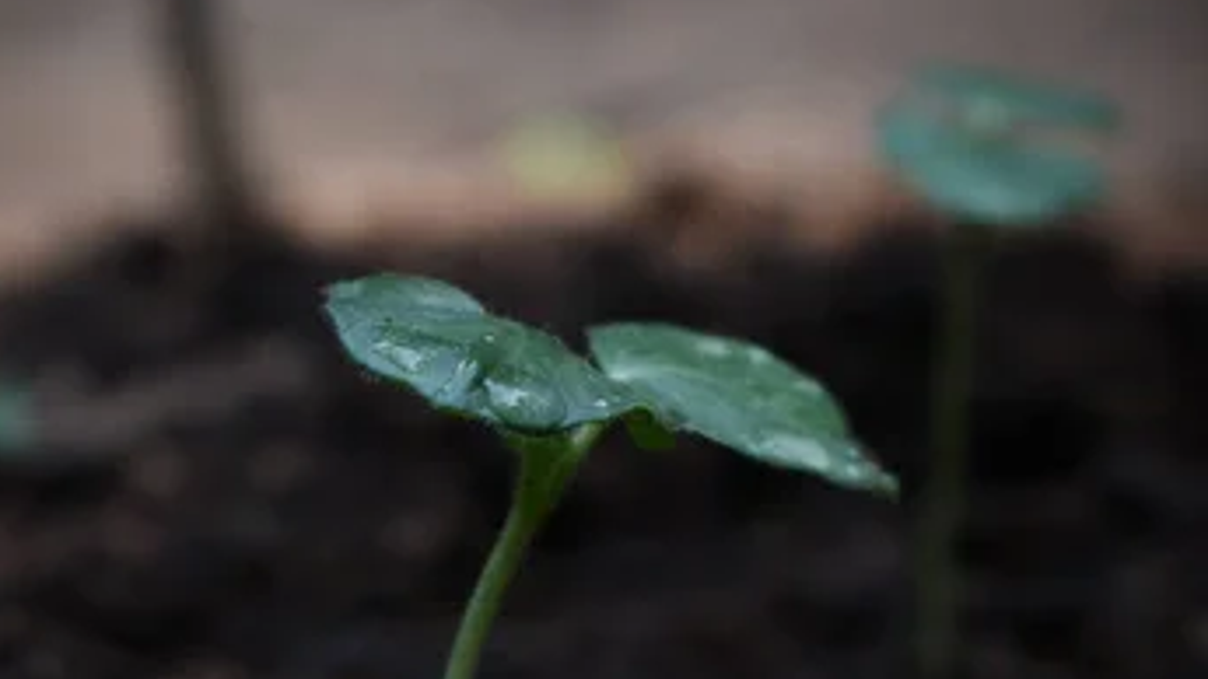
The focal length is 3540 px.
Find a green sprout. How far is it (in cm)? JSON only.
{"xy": [547, 467], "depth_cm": 27.4}
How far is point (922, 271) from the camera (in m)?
0.512
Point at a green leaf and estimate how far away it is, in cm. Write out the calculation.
Position in the image: (737, 400)
Edge pixels: (593, 334), (894, 481)
Size in pixels = √((894 − 593)² + (481 − 334)²) = 335 px
True size ≈ 2.6 cm
Depth = focal length × true size ÷ size in pixels = 3540 × 2.6 ÷ 335 = 27.5 cm
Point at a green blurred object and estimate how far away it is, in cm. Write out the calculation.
Position in the image: (982, 197)
Edge pixels: (926, 673), (1003, 71)
Size in pixels = √((1003 − 926)² + (673 − 71)²) = 607 px
True size ≈ 6.7 cm
Depth = focal length × true size ÷ size in pixels = 3540 × 6.7 ÷ 607 = 39.1 cm
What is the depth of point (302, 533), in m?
0.462
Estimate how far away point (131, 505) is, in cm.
47.6
